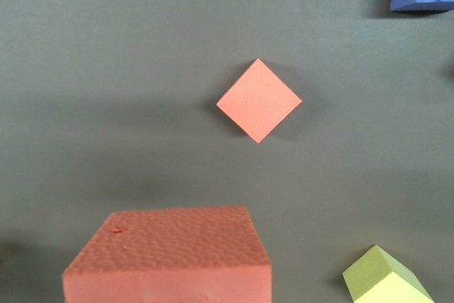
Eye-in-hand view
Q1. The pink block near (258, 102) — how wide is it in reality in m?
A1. The pink block near (258, 102): about 0.059 m.

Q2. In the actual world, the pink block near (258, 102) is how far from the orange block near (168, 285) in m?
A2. roughly 0.258 m

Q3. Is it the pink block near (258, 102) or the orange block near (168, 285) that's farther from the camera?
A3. The pink block is farther.

